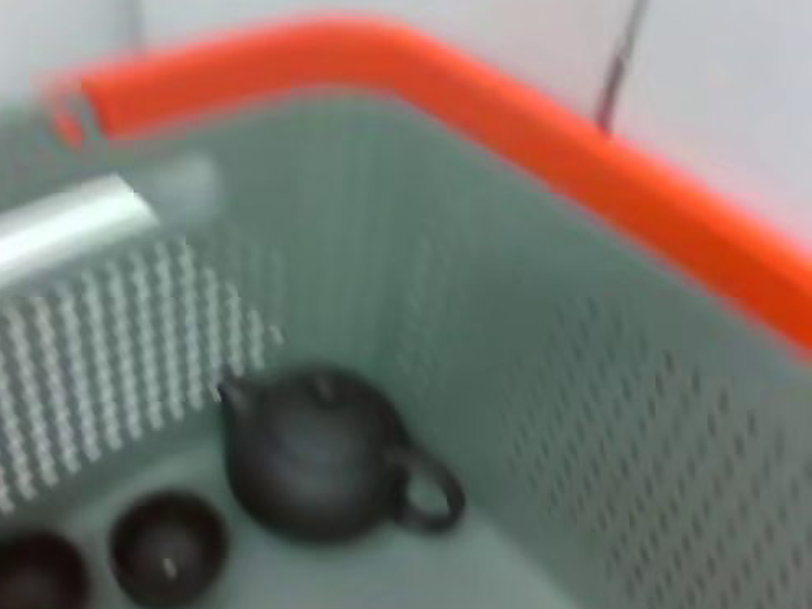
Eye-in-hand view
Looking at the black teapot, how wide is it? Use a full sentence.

The black teapot measures 84 millimeters across.

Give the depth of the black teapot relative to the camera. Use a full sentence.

Relative to the camera, the black teapot sits at a depth of 406 millimeters.

